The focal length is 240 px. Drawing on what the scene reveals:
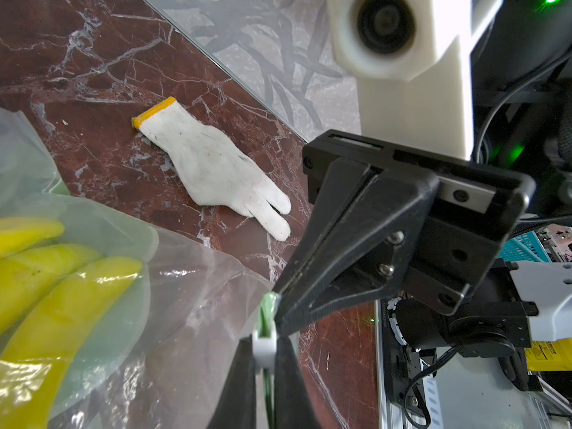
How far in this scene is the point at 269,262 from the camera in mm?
283

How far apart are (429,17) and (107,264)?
0.663 ft

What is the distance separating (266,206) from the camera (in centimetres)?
30.8

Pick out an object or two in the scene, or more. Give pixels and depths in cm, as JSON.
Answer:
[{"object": "slider", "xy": [264, 343], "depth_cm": 8.2}]

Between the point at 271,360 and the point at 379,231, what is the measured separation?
61 millimetres

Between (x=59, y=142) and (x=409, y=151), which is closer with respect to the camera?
(x=409, y=151)

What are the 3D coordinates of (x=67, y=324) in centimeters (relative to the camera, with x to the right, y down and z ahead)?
(-12.2, 5.8, 12.4)

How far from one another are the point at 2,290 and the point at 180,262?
0.375 ft

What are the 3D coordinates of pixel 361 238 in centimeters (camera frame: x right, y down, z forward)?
(3.0, 0.9, 10.1)

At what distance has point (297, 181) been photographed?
389mm

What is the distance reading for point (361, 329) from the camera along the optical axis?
335 mm

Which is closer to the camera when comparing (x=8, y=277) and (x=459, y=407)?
(x=8, y=277)

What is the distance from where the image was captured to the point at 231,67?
472mm

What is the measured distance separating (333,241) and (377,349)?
0.985 ft

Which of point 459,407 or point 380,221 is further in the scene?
point 459,407

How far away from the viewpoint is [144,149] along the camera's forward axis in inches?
9.48

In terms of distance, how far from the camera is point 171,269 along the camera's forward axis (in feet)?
0.679

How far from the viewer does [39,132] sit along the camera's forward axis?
18.5 centimetres
